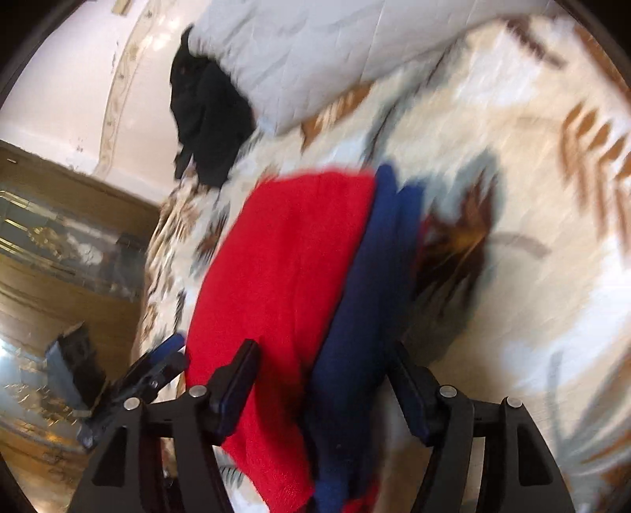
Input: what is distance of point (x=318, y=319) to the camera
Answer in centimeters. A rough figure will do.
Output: 12 cm
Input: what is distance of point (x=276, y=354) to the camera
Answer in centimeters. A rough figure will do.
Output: 12 cm
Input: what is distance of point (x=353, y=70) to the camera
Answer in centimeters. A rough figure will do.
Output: 20 cm
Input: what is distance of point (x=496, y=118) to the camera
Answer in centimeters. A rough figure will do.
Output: 12 cm
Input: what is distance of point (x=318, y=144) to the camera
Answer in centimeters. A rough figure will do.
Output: 27 cm
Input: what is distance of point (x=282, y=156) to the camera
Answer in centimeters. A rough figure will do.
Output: 32 cm
